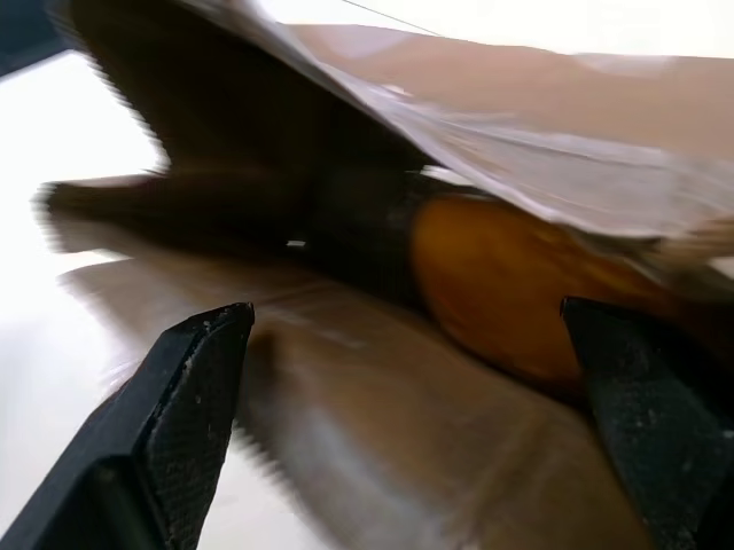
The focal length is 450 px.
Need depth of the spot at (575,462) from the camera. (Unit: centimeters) 8.2 cm.
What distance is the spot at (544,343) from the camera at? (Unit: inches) 4.0 in.
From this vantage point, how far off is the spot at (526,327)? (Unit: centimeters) 10.6 cm.
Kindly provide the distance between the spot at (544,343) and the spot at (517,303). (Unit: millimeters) 12 mm.
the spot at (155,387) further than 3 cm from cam Yes.
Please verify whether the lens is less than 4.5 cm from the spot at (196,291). No.
